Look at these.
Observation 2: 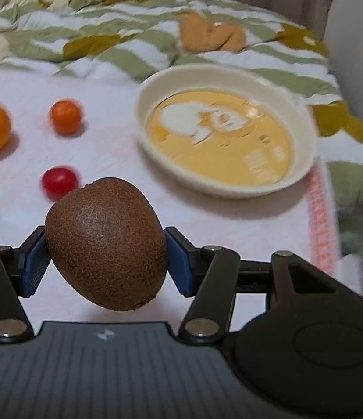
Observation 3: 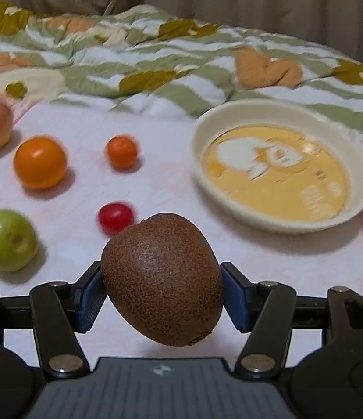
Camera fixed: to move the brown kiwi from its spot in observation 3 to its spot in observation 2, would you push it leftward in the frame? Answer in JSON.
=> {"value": "yes"}
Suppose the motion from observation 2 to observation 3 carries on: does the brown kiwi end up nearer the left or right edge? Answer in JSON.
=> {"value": "right"}
